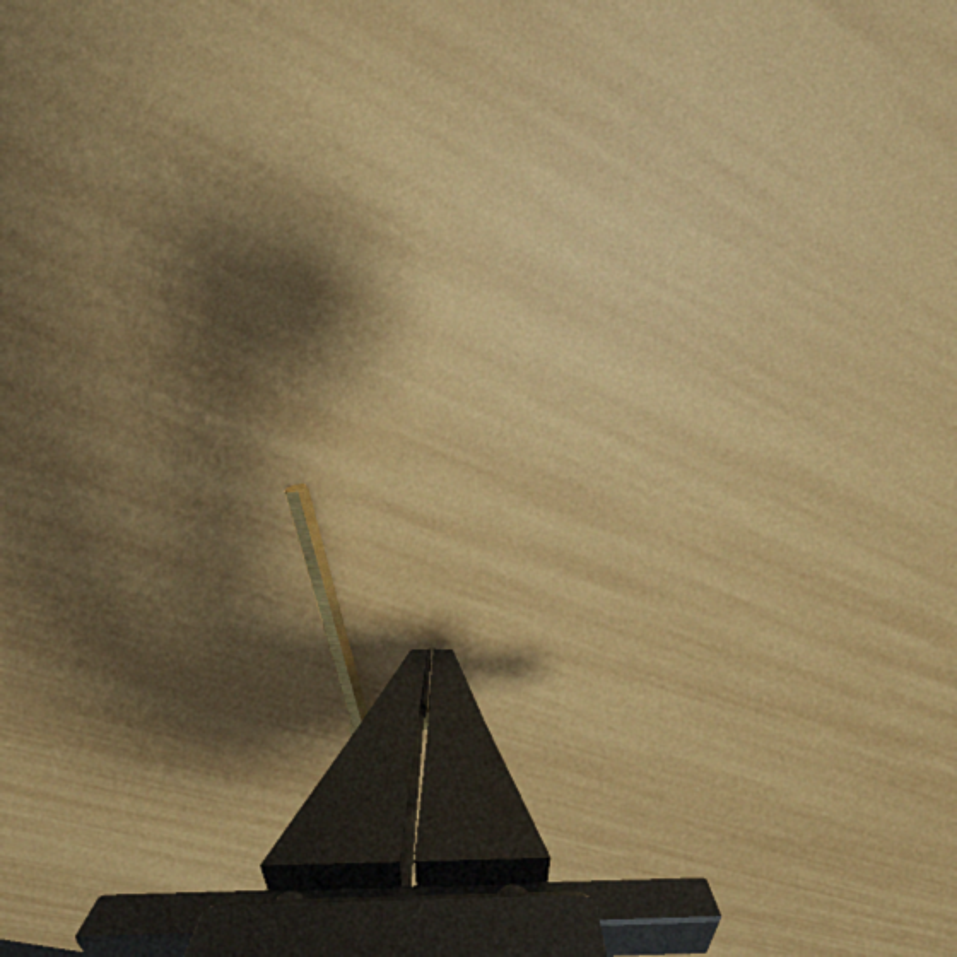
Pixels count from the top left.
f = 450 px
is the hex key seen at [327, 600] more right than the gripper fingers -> no
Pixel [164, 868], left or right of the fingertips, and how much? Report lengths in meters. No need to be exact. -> left 0.11 m
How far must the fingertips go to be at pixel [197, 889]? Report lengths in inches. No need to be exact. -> roughly 7 in
